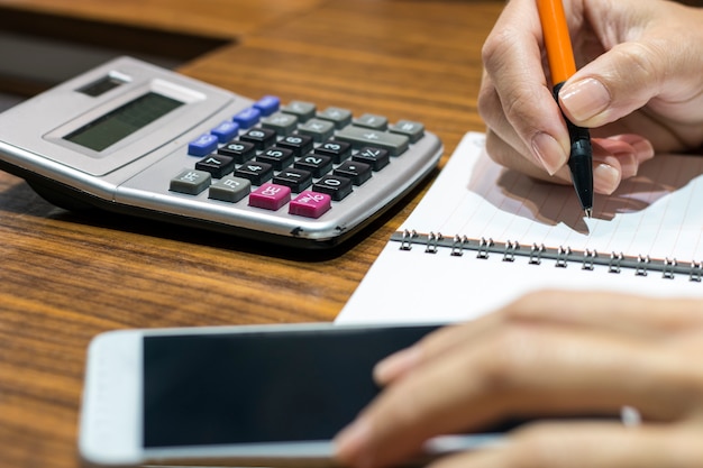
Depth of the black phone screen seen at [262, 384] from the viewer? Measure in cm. That's 35.8 cm.
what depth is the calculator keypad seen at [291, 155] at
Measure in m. It's about 0.466 m away.
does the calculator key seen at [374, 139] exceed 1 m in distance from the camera No
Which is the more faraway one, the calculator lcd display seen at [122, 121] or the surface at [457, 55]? My answer is the surface at [457, 55].
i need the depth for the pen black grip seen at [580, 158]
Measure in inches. The pen black grip seen at [580, 158] sits about 17.8 in away.
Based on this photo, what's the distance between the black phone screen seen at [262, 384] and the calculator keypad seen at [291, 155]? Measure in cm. My estimate is 12.6 cm.
